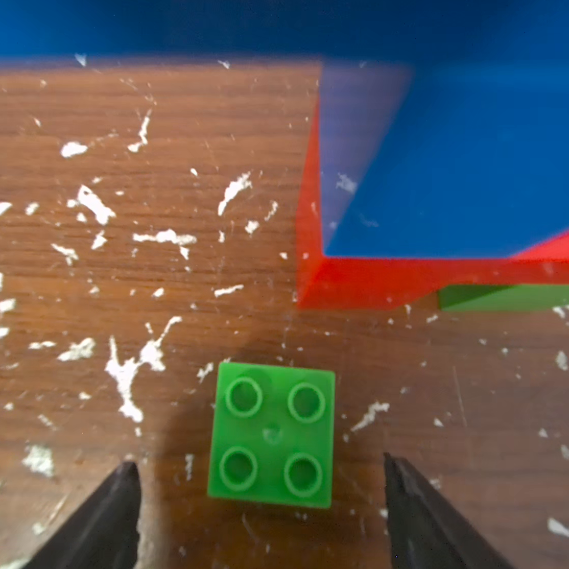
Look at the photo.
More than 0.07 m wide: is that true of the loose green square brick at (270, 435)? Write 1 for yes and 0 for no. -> 0
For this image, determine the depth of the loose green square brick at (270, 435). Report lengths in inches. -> Approximately 3.5 in.
